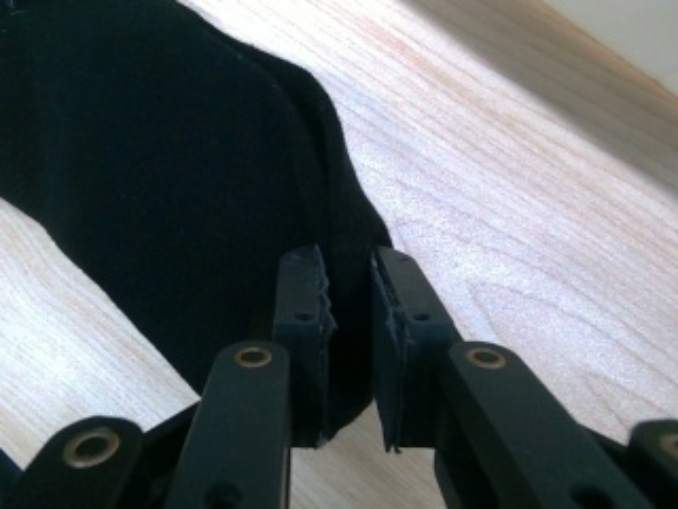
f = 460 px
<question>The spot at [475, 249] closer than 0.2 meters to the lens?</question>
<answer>Yes</answer>
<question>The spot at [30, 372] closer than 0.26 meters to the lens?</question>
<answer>Yes</answer>
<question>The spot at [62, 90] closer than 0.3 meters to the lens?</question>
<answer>Yes</answer>
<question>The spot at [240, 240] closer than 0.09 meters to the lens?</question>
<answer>No</answer>
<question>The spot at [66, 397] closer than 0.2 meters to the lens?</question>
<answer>Yes</answer>
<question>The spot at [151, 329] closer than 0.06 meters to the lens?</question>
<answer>No</answer>
